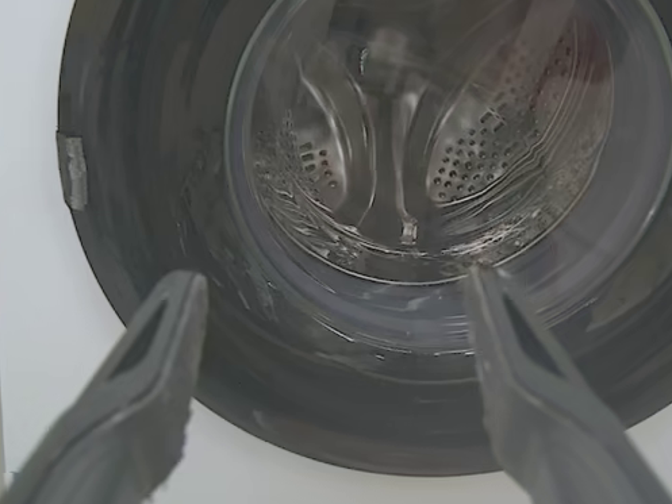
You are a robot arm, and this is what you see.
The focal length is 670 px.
Tell me the distance from the viewpoint to the spot at (436, 83). Report lengths in millimetres. Tell me briefly.
About 471 millimetres.
Please give distance of the spot at (364, 222) from the spot at (207, 156). Report lengths in millimetres. Tell me briefly.
Just about 139 millimetres.
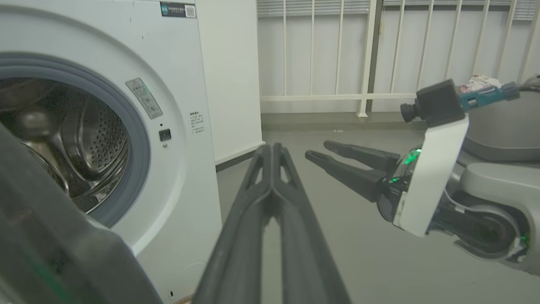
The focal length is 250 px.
Tell me the distance from the viewpoint to the spot at (193, 75). Report lengths in millimetres. Tell me briefly.
About 477 millimetres.
Please give distance of the spot at (362, 100) from the spot at (193, 75). Report lengths in millimetres. Tell me briefly.
Just about 1147 millimetres.
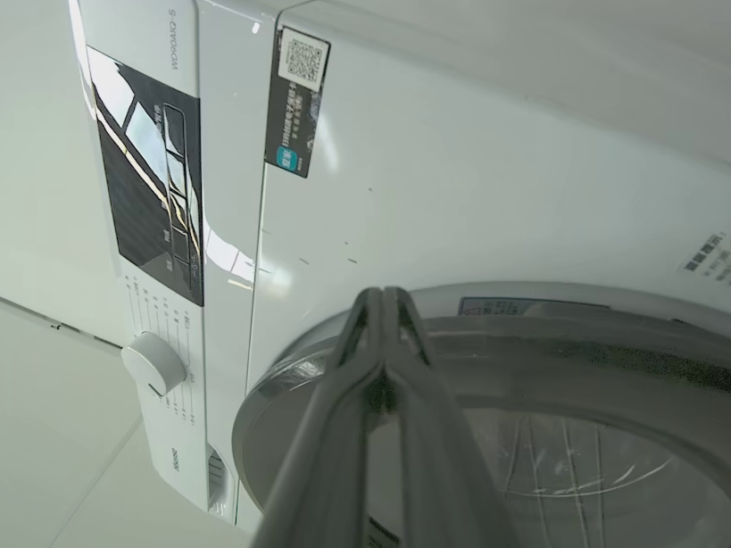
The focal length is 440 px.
Tell me the distance from the viewpoint to the spot at (560, 171). Report lengths in millimetres. Tell me briefly.
About 197 millimetres.
Please give distance of the spot at (666, 334) from the spot at (221, 266). Report lengths in millimetres. Tell me briefly.
Just about 261 millimetres.
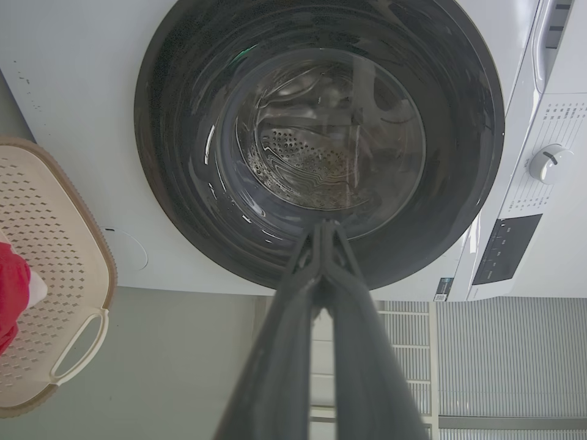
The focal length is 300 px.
Tell me the distance from the viewpoint to the spot at (339, 84). Report lengths in millimetres. Tell me briefly.
About 410 millimetres.
Please give distance of the spot at (112, 357) from the spot at (123, 233). Report lengths in millimetres. Tell me briefly.
Just about 341 millimetres.
